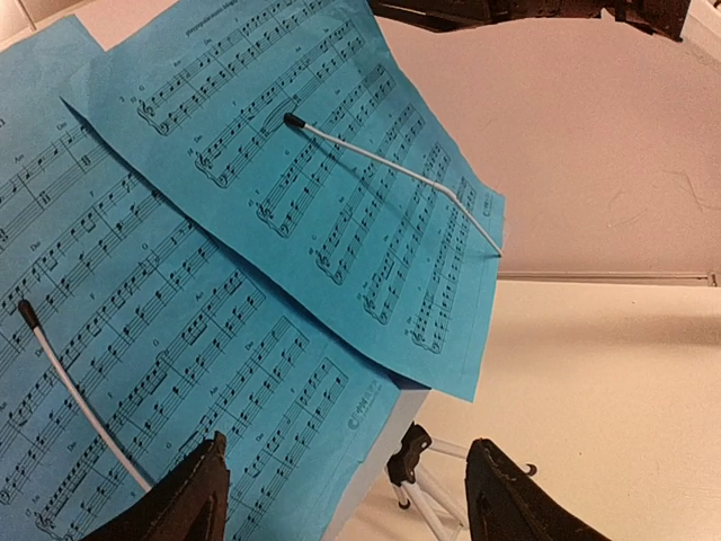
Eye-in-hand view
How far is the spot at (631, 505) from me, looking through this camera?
roughly 37 centimetres
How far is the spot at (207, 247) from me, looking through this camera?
roughly 18 centimetres
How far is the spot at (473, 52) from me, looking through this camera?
roughly 59 centimetres
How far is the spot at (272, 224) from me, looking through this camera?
roughly 20 centimetres
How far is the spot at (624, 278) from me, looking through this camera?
roughly 68 centimetres
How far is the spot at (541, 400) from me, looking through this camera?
roughly 59 centimetres
